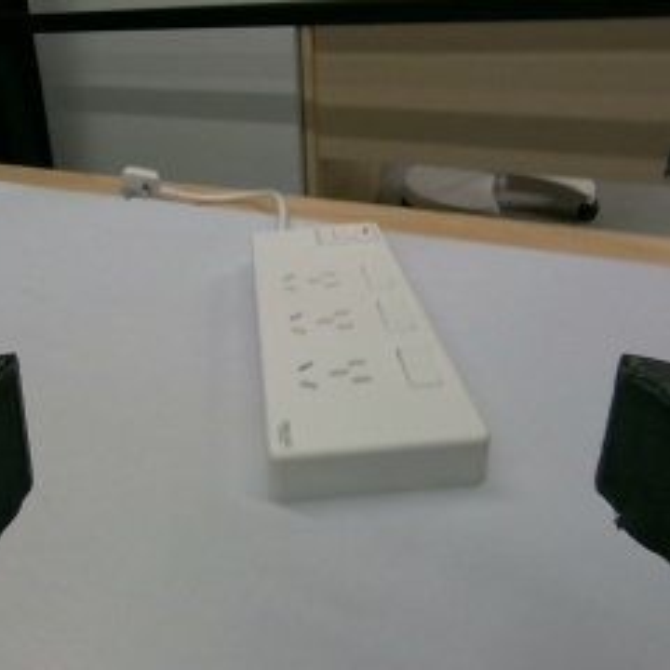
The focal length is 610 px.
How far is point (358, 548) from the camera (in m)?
0.221
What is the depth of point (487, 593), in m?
0.201
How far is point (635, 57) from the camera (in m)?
1.183
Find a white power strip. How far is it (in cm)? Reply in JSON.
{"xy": [372, 422], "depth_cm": 24.2}
